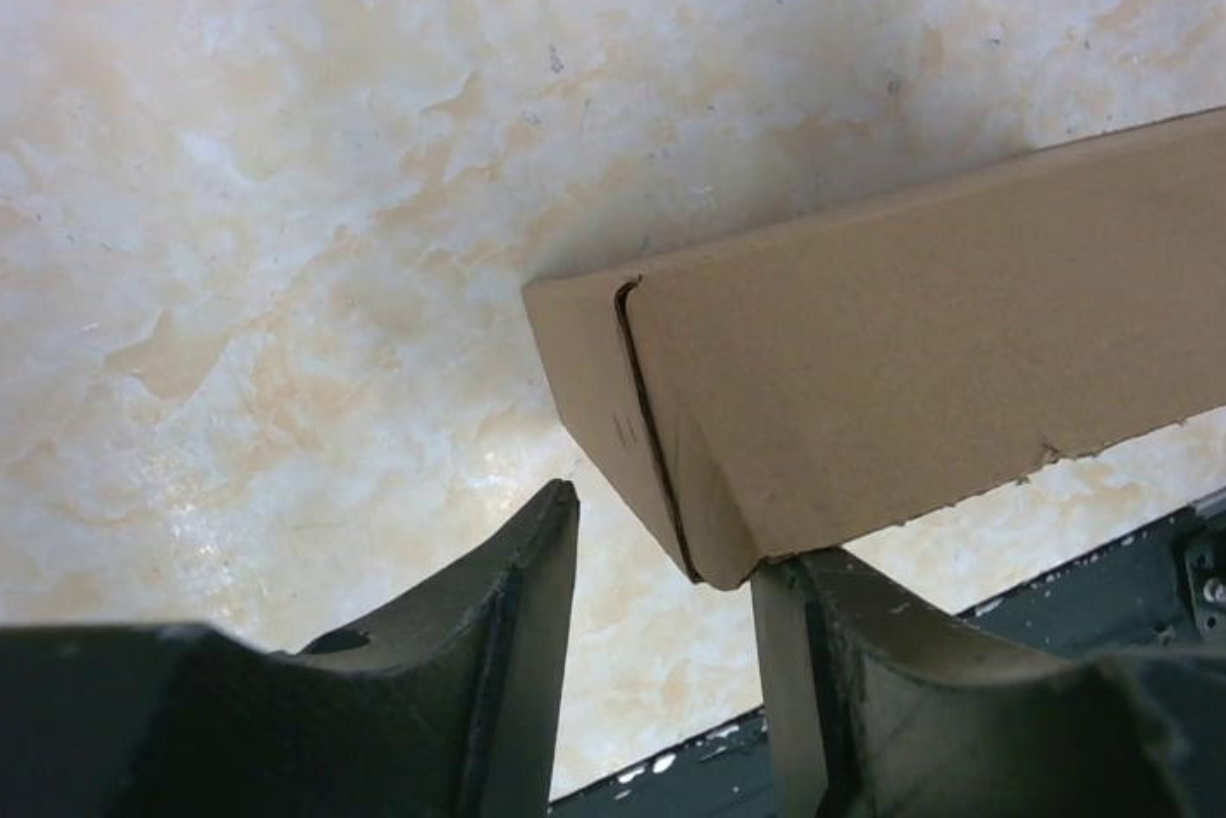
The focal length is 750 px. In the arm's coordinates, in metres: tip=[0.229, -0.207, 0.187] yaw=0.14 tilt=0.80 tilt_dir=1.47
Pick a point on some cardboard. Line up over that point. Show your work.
Cardboard: pixel (823, 371)
Spot straight below the gripper: (661, 501)
Error right in the picture: about 0.028 m
Error up in the picture: about 0.026 m
Picture right, in the arm's axes = (cos(yaw), sin(yaw)) = (cos(0.14), sin(0.14)) = (0.990, 0.140)
Picture up, in the arm's axes = (-sin(yaw), cos(yaw)) = (-0.140, 0.990)
Move = error right * picture right + error up * picture up = 0.028 * (0.990, 0.140) + 0.026 * (-0.140, 0.990) = (0.024, 0.030) m
Goal = tip + move = (0.229, -0.207) + (0.024, 0.030) = (0.253, -0.177) m
Distance to move = sqrt(0.024^2 + 0.030^2) = 0.038 m
Lined up already (within 0.02 m)? 0.038 >= 0.02, so no
